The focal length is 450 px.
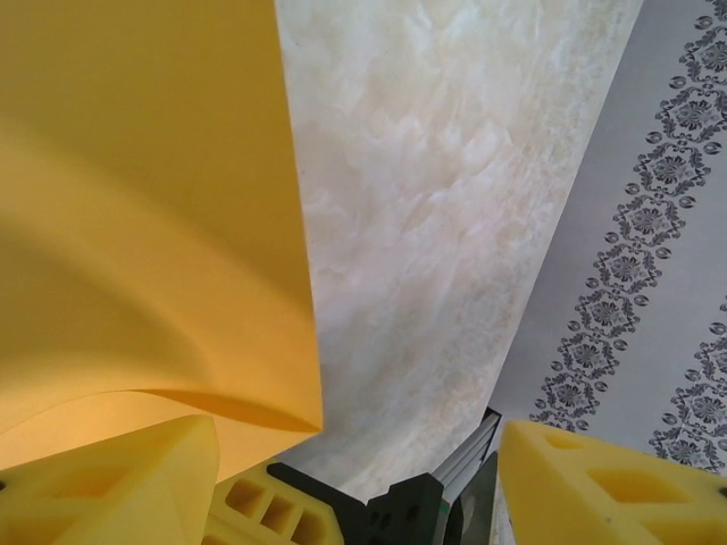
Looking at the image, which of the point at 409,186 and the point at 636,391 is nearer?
the point at 409,186

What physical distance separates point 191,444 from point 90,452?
0.016 m

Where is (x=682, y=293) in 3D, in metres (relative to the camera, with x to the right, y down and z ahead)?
(0.376, 0.020, 0.509)

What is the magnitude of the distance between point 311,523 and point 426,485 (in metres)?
0.040

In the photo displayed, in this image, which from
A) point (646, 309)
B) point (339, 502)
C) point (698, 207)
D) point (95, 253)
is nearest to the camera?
point (95, 253)

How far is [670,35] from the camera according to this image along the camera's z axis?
0.479 meters

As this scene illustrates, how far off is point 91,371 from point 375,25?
13.7 centimetres

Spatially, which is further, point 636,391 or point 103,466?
point 636,391

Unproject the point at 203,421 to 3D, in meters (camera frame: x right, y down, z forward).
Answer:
(-0.029, 0.028, 0.086)

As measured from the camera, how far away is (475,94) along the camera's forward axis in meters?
0.222

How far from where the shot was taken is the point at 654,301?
524 millimetres

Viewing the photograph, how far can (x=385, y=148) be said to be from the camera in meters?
0.180

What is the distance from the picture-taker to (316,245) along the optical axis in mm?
168

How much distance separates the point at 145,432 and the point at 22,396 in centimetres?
4.6

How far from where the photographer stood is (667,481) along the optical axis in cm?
6.6

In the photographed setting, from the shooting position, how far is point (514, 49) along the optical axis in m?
0.236

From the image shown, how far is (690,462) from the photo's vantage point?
1.730 ft

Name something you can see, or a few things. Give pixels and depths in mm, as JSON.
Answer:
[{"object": "orange-yellow paper", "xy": [148, 217], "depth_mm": 111}, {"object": "patterned wall", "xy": [659, 226], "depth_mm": 512}]
